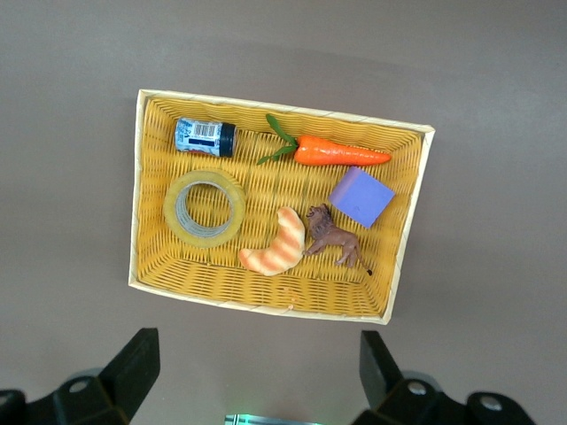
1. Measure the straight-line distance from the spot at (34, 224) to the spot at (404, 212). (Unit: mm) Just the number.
566
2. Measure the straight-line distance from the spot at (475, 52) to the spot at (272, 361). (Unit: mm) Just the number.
583
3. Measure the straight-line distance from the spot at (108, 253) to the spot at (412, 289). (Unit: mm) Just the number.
499
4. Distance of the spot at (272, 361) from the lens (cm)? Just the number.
59.4
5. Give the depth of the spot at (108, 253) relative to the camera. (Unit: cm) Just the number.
54.9
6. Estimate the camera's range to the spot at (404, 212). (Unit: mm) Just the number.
482
